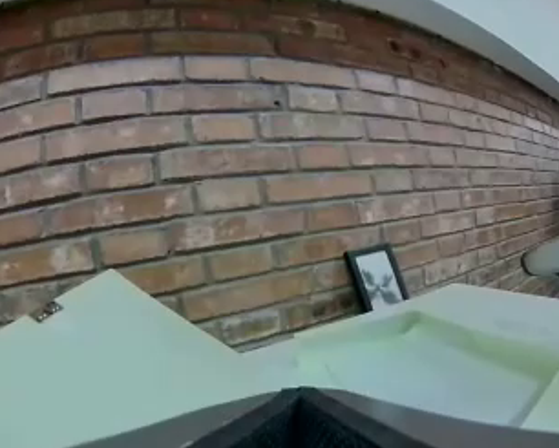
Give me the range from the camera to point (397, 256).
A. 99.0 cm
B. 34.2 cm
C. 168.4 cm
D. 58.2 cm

D.

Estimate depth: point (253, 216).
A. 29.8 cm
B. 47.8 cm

B.

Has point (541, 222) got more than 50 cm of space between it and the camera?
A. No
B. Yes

B.

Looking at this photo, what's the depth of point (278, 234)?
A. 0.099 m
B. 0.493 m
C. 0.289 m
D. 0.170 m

B.

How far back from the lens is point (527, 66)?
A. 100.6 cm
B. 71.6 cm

B.

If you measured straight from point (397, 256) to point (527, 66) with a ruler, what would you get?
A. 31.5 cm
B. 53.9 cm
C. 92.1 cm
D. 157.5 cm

C.

